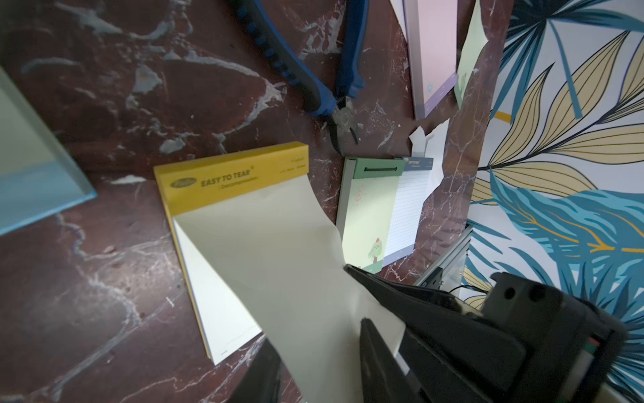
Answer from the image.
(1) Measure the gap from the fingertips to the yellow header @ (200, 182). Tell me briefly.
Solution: Approximately 9.1 cm.
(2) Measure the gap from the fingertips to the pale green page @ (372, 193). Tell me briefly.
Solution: Approximately 17.4 cm.
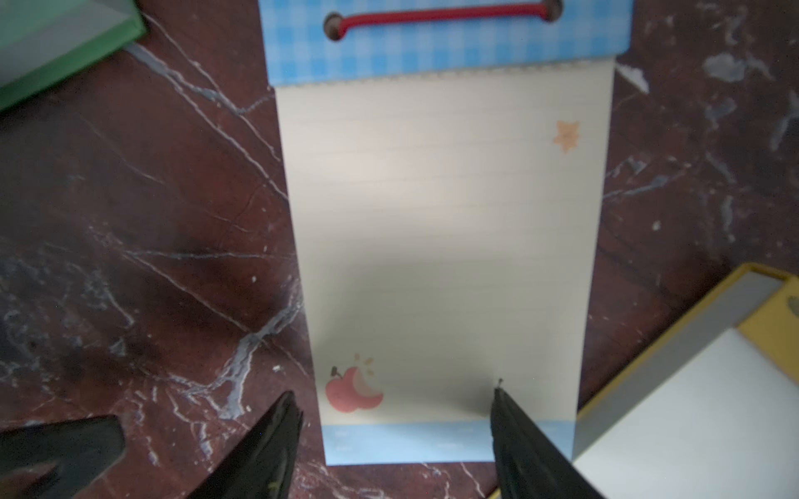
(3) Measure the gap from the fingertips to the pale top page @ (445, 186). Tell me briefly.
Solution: Approximately 7.0 cm.
